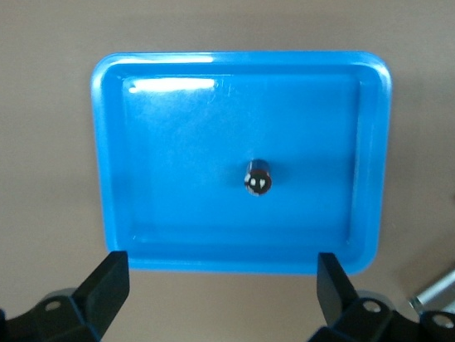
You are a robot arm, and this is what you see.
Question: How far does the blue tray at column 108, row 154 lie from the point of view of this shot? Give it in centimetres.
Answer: about 37.8 centimetres

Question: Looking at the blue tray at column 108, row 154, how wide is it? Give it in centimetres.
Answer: about 33.4 centimetres

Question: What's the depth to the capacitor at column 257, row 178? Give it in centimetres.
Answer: about 35.2 centimetres

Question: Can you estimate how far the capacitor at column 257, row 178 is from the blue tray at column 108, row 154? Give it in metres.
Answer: about 0.177 metres

